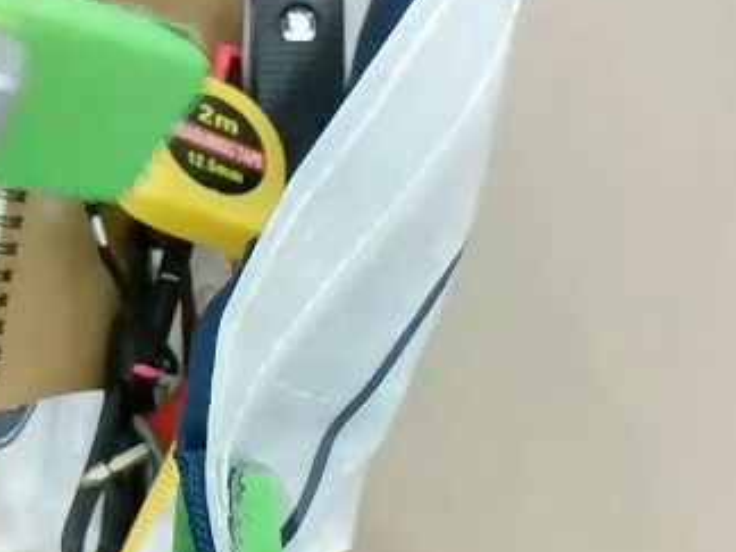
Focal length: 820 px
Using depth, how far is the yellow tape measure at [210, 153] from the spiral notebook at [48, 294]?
2.8 inches
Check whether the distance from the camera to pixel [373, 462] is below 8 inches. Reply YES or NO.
NO
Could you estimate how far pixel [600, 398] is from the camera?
15.4 inches
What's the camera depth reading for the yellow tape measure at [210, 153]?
10.2 inches
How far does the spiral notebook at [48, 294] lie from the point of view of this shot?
10.2 inches
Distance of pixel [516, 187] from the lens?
15.3 inches
